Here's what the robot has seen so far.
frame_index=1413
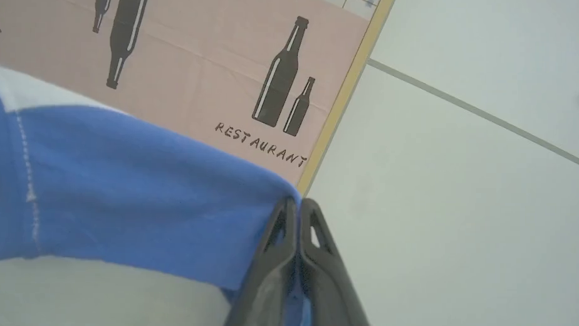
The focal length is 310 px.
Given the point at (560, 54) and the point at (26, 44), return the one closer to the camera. point at (26, 44)
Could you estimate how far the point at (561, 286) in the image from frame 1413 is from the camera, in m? 0.776
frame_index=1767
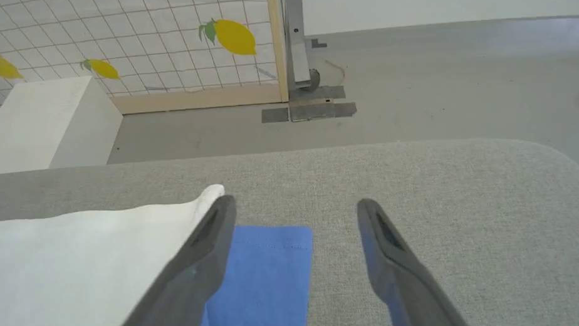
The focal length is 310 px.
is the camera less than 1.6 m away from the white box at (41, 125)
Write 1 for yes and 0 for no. 1
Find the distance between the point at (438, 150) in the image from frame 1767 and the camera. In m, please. 0.306
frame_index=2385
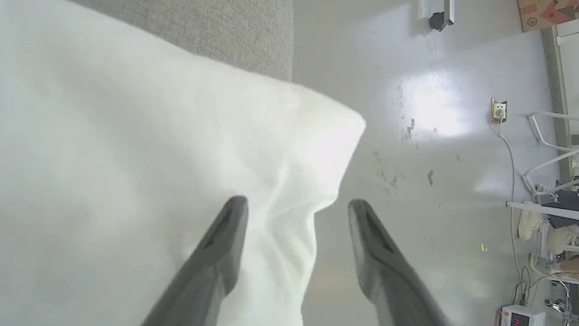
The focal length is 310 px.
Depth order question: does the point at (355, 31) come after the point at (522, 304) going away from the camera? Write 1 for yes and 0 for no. 0
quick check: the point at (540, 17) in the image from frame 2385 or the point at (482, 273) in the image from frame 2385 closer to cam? point at (482, 273) in the image from frame 2385
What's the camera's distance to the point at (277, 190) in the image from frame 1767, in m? 0.273
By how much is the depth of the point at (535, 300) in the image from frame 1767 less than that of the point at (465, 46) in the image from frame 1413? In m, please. 0.471
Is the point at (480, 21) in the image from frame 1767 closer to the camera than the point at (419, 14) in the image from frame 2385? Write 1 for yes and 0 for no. 1
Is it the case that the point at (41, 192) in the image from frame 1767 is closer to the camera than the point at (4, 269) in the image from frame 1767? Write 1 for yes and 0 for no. 0
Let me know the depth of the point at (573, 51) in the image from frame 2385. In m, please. 2.313
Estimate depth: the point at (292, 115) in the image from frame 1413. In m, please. 0.543
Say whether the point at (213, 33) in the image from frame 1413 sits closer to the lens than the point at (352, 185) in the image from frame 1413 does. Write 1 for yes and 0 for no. 1
